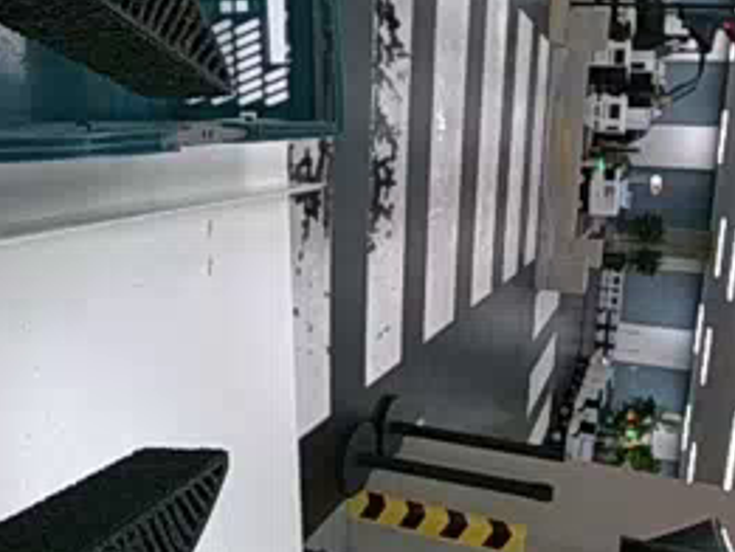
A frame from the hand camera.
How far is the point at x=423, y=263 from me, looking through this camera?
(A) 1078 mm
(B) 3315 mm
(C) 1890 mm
B
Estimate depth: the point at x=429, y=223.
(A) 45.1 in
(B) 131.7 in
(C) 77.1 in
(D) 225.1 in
B
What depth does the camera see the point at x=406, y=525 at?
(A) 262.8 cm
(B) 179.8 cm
A
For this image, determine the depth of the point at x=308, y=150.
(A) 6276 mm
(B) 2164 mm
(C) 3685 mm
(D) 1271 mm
B
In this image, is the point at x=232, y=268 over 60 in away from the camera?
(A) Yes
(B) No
B
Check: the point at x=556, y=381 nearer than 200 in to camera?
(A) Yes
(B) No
B
